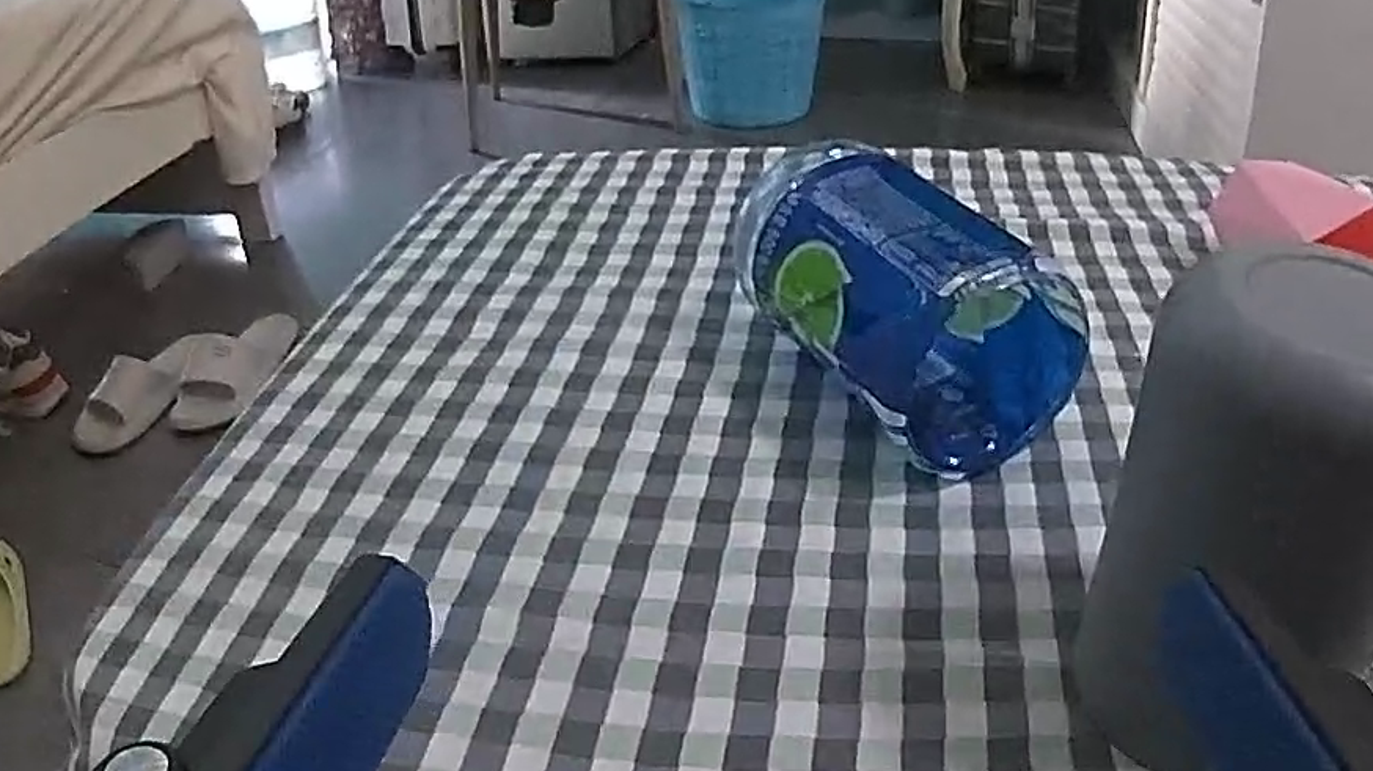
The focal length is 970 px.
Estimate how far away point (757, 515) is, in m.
0.262
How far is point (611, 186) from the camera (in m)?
0.466
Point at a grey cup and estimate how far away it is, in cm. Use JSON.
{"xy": [1277, 482], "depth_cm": 14.5}
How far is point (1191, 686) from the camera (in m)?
0.100
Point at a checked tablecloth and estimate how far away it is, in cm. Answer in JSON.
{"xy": [673, 482], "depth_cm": 27.4}
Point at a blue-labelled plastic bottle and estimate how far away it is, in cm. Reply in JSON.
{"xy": [911, 308], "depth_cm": 25.2}
